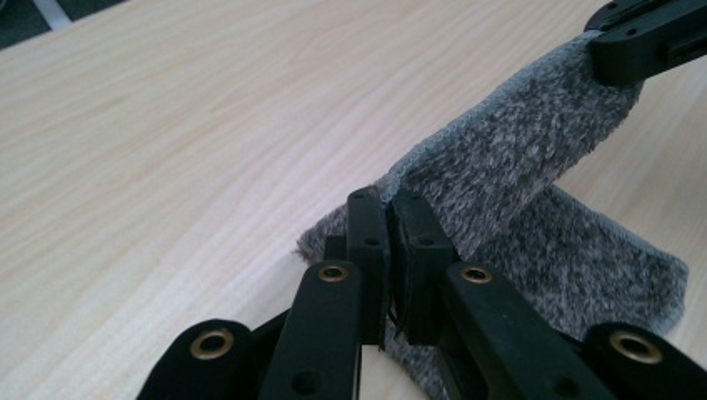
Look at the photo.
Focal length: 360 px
pixel column 616, row 262 depth (from camera):
19.4 centimetres
pixel column 371, row 242 distance from lens:
8.4 centimetres
range offset pixel column 239, row 292 behind pixel column 421, row 295:
10.6 centimetres
pixel column 371, row 242 ↔ pixel column 487, row 170 distance:
5.6 centimetres
closer to camera (pixel column 451, row 282 vs pixel column 487, row 170):
pixel column 451, row 282
pixel column 599, row 262 depth:
19.4 centimetres
